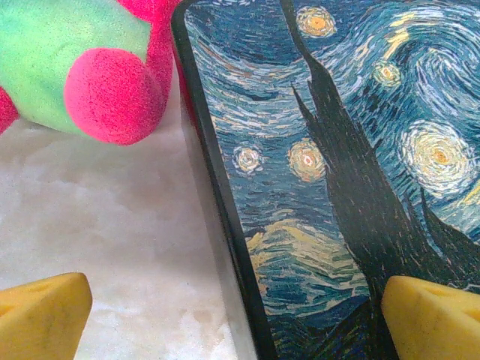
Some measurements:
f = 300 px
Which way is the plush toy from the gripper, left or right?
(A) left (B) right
(A)
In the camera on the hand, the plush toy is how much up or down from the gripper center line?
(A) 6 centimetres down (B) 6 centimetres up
(B)
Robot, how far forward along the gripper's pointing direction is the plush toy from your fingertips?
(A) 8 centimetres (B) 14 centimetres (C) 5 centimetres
(C)
